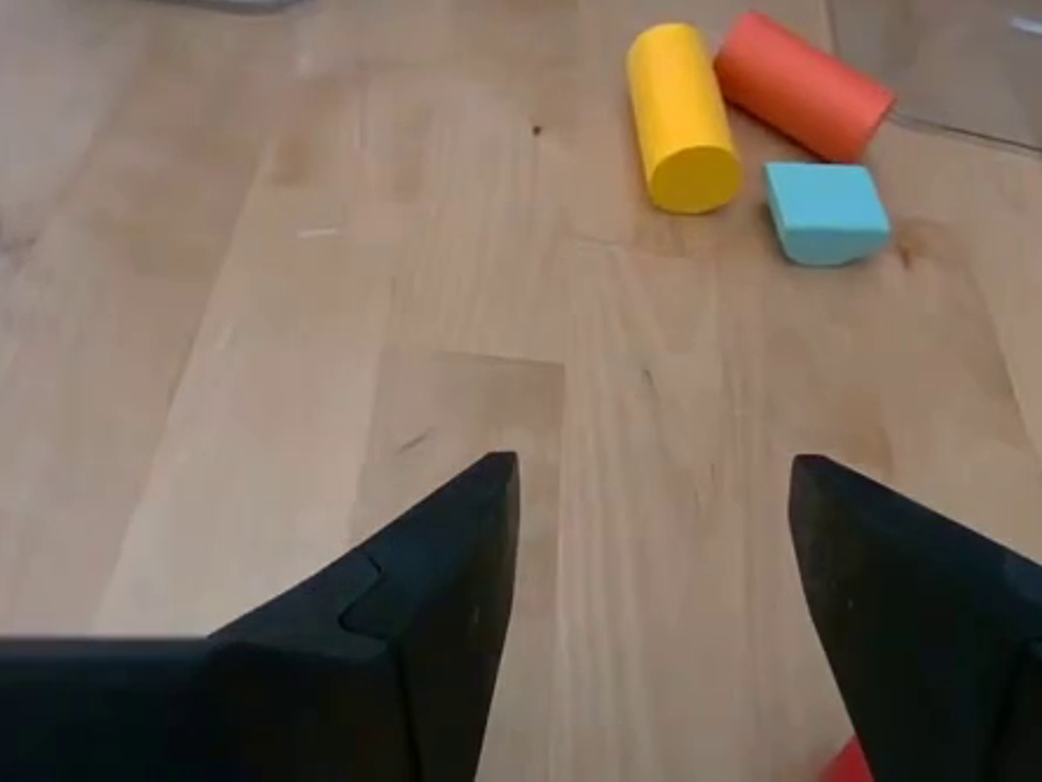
The span of the orange cylinder at column 801, row 80 along its longest direction is 61 millimetres.
For the yellow cylinder at column 680, row 113, the width is 28 millimetres.
To fit around the light-blue block at column 823, row 207, the fingers should spread 37 millimetres.
The light-blue block at column 823, row 207 lies at roughly 233 millimetres from the camera.
The distance from the orange cylinder at column 801, row 80 to the light-blue block at column 823, row 207 is 53 millimetres.
